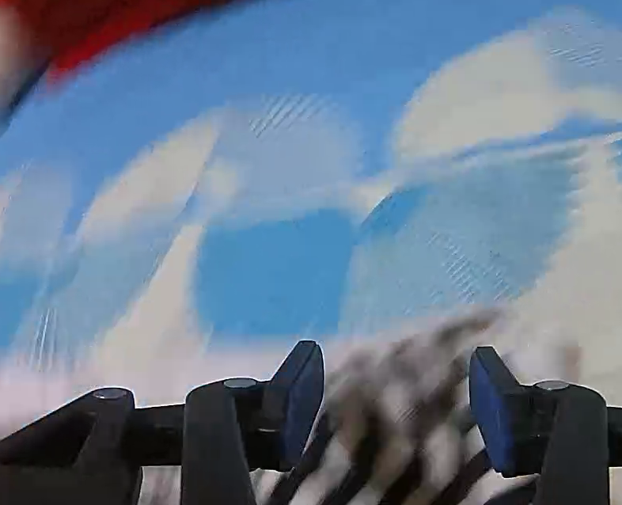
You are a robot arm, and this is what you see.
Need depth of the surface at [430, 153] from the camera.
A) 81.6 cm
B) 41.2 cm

B

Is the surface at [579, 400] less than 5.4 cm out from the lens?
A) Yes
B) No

B

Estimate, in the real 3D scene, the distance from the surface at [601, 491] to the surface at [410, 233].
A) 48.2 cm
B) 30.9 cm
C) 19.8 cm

B

